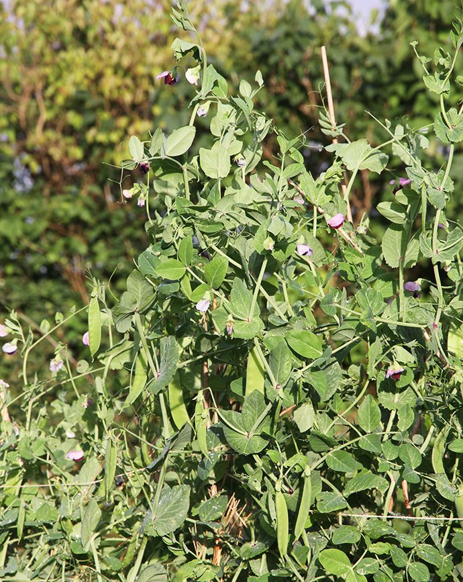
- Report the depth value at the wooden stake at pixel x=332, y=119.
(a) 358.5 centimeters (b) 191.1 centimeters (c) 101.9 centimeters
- (c) 101.9 centimeters
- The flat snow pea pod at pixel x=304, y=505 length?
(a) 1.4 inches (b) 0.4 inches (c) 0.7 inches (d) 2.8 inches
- (d) 2.8 inches
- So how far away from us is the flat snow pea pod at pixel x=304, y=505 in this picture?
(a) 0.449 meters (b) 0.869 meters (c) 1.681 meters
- (b) 0.869 meters
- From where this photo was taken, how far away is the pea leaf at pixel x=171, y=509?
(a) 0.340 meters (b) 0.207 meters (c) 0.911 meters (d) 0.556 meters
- (c) 0.911 meters
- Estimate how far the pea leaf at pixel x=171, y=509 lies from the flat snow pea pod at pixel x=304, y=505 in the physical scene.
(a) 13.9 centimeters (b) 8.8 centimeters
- (a) 13.9 centimeters
